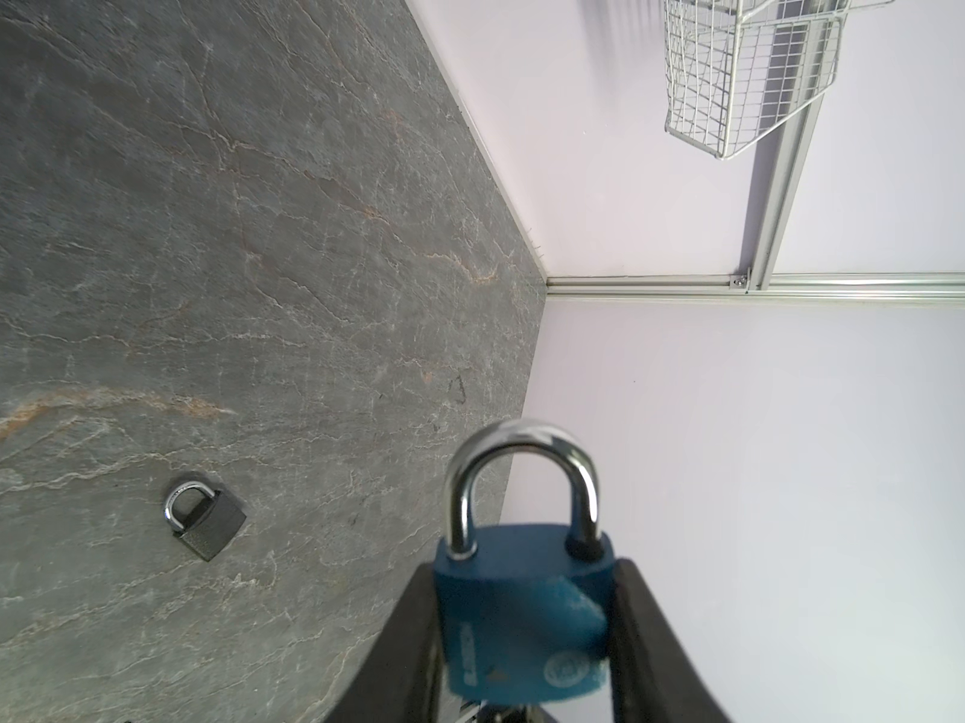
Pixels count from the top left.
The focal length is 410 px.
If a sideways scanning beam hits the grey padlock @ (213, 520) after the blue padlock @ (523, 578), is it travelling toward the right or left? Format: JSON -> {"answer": "left"}
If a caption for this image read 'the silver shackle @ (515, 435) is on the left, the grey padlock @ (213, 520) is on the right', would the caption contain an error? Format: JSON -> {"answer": "yes"}
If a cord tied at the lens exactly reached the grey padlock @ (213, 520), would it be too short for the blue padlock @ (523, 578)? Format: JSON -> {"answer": "no"}
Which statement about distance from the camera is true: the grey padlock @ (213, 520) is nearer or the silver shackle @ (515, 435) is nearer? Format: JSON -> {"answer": "the silver shackle is nearer"}
